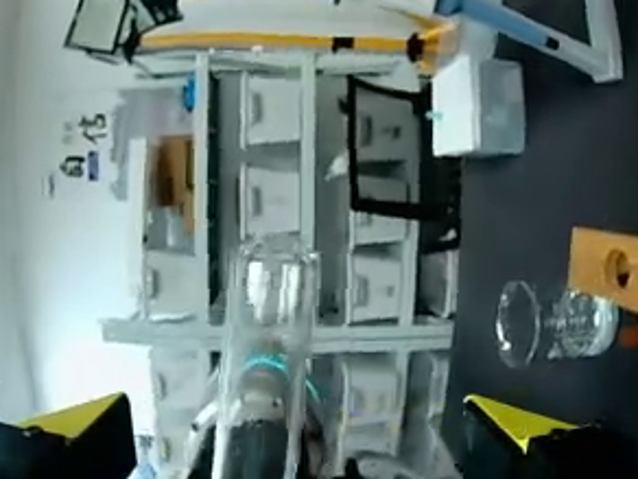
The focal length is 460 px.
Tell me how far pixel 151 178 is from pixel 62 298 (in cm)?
101.7

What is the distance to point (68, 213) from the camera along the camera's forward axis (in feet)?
7.35

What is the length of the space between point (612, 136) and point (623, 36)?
8.0 centimetres

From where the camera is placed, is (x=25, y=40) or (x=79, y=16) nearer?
(x=79, y=16)

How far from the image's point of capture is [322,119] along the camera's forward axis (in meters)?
2.11

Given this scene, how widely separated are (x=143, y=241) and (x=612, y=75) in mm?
1824

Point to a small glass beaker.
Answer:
[551, 320]

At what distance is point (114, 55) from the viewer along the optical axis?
57.37 inches

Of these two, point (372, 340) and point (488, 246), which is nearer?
point (488, 246)

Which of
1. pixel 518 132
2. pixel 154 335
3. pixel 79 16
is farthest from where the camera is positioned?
pixel 154 335

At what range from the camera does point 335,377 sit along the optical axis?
214.6 centimetres

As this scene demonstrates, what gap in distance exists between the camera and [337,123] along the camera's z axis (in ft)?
6.93

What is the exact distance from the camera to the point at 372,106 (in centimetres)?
168.3

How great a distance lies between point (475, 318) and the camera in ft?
1.94

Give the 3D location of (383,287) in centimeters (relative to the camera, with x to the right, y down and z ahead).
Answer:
(26.2, 19.4, 185.5)

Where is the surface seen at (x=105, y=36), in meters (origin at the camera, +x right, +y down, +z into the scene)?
(-0.772, -0.748, 1.443)

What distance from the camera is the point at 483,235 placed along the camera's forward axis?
1.874ft

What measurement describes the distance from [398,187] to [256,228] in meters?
0.59
